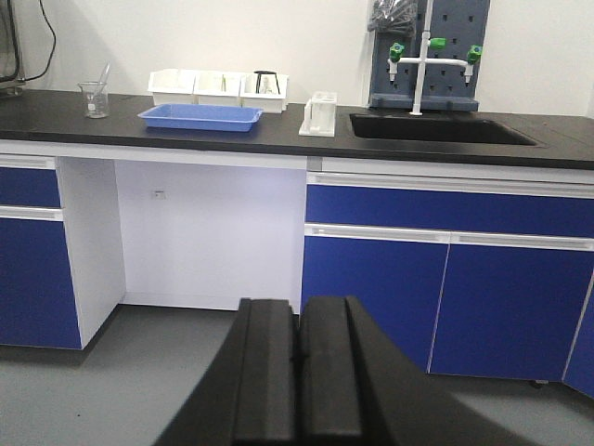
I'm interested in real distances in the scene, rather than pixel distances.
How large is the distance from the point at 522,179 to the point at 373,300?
1.653 ft

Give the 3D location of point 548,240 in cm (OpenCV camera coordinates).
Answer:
(66.2, 7.8, 121.6)

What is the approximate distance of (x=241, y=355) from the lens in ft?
0.291

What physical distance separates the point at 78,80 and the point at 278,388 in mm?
2080

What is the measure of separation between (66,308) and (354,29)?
137.8 centimetres

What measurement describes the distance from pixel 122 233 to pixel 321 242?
0.823 metres

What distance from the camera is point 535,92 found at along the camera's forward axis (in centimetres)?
179.4

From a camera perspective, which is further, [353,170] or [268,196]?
[268,196]

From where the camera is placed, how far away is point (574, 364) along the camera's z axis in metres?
1.326

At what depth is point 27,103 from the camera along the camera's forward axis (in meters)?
1.573

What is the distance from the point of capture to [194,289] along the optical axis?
1750 millimetres

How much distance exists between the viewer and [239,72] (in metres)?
1.826

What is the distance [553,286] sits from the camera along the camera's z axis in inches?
49.61

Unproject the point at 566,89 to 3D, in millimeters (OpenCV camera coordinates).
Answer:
(1039, -465, 1783)

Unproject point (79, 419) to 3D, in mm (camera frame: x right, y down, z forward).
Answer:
(-599, 578, 1285)

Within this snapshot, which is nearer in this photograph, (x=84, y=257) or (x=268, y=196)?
(x=84, y=257)

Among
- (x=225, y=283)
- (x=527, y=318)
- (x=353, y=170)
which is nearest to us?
(x=353, y=170)

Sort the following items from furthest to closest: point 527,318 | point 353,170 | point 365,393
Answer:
point 527,318 > point 353,170 > point 365,393

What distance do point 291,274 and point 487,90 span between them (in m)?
1.044

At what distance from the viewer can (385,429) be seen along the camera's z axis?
0.219 ft

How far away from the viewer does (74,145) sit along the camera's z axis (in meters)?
1.187

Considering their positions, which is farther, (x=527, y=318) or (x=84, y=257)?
(x=84, y=257)

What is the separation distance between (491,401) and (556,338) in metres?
0.267
